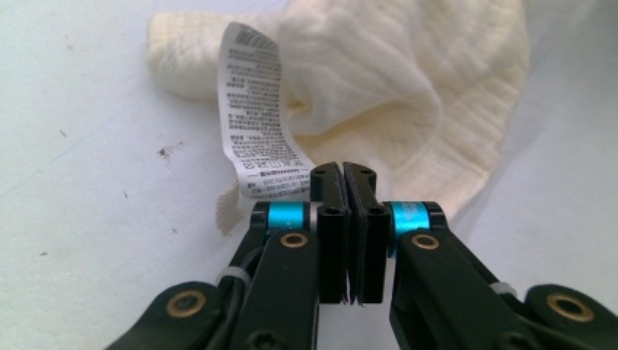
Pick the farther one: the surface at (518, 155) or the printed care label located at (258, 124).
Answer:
surface at (518, 155)
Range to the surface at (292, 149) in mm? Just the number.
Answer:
144
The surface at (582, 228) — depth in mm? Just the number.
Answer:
145
